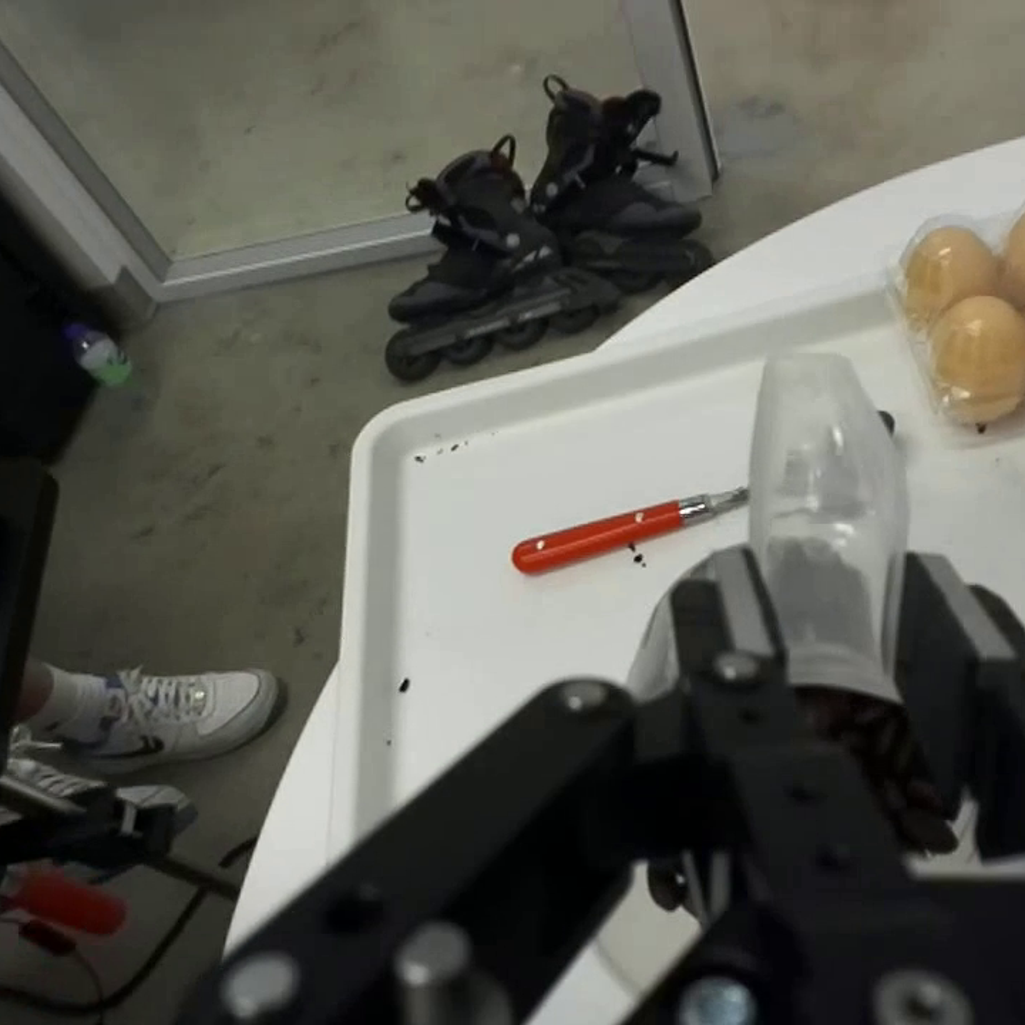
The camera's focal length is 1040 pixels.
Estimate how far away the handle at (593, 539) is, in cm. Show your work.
Real size ≈ 8.4 cm
Opposite edges: (513, 561), (681, 515)
Size in the image = √((681 - 513)² + (561 - 515)²) = 174 px
Depth = focal length · real size / size in the image = 1040 · 8.4 / 174 = 50.2 cm
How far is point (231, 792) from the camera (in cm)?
137.8
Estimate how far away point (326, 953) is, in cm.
8.6
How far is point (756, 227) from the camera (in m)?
1.78
